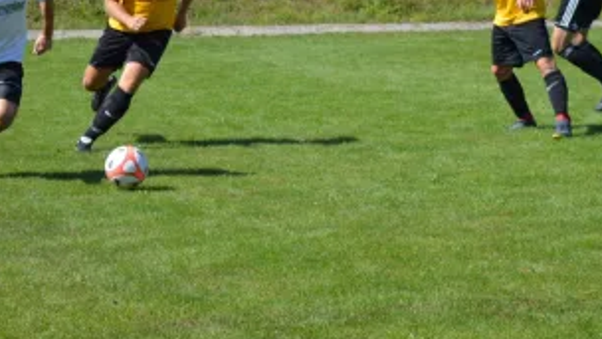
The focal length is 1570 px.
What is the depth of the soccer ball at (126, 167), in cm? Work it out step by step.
Edges: (104, 166), (149, 166)
True size ≈ 28.6 cm
Size in pixels = 149 − 104 = 45 px
Distance = focal length × true size / size in pixels = 1570 × 28.6 / 45 = 997.8 cm
